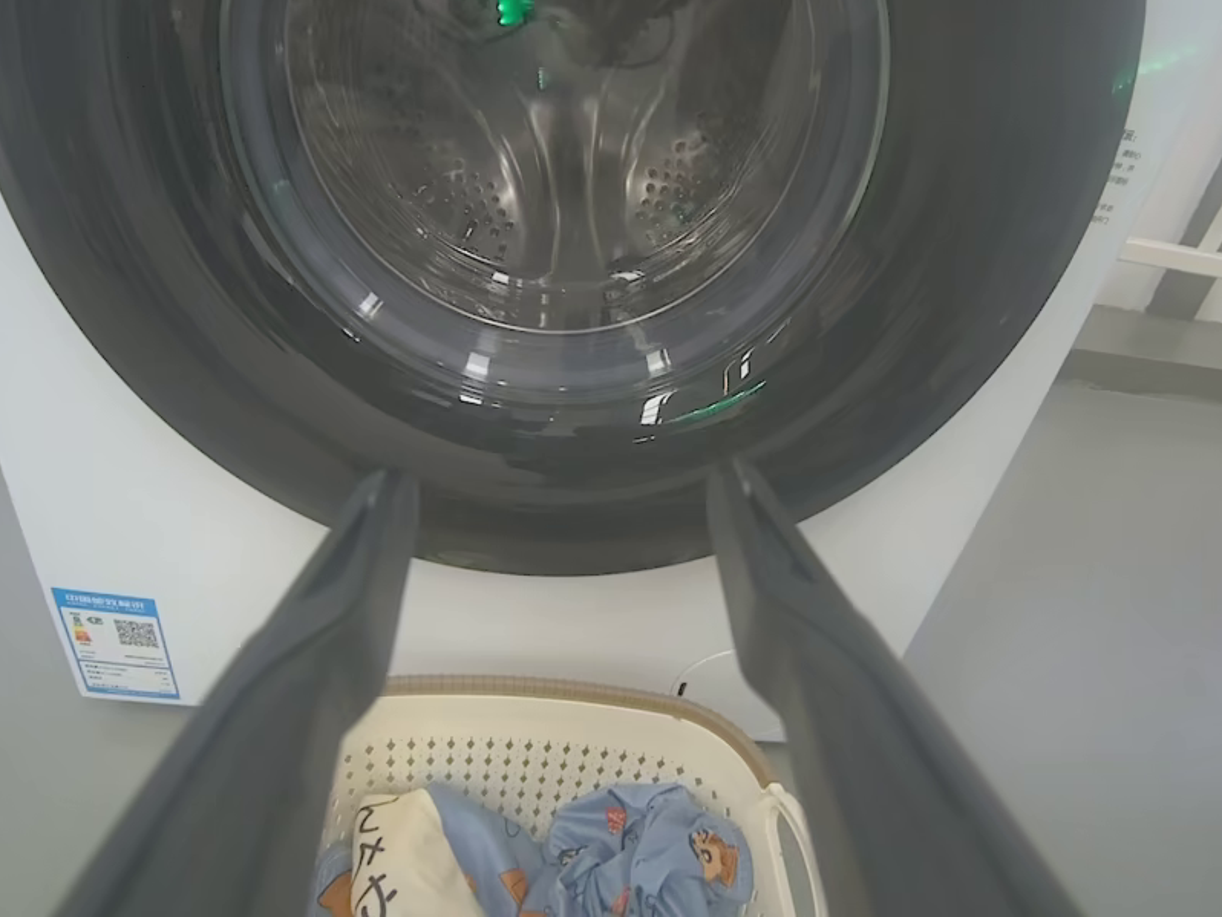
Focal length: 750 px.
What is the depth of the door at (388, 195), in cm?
32.8
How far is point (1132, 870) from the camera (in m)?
0.57
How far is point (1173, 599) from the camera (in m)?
0.86
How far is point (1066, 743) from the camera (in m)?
0.67
